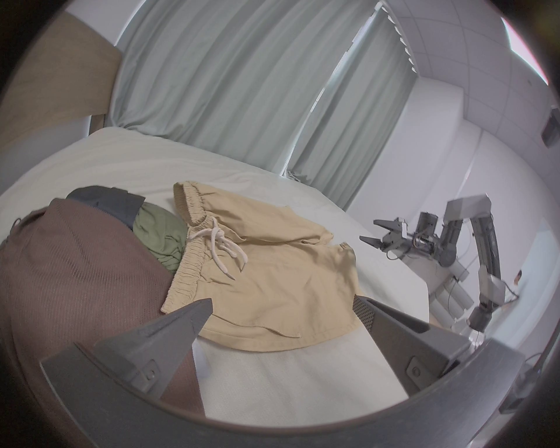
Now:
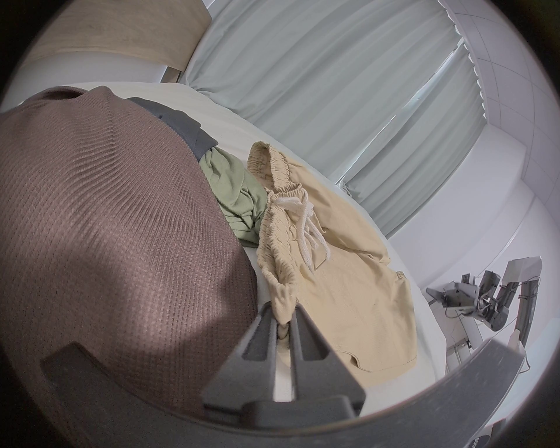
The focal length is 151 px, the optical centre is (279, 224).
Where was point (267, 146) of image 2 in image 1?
[182, 186]
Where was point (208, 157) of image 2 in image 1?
[137, 221]
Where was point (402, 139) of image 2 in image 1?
[333, 115]
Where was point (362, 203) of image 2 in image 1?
[312, 184]
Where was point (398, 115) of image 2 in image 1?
[323, 94]
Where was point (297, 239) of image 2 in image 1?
[212, 257]
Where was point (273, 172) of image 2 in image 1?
[189, 209]
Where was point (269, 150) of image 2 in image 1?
[184, 189]
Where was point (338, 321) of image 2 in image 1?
[263, 304]
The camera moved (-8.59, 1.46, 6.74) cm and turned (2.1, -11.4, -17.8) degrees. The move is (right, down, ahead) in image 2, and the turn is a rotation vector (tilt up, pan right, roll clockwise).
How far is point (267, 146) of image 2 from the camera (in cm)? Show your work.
Same point in image 1: (182, 186)
Lens distortion: too large to triangulate
Estimated depth ≈ 22.9 cm
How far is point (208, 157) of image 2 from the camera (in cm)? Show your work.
Same point in image 1: (137, 221)
Lens distortion: too large to triangulate
Estimated depth ≈ 13.9 cm
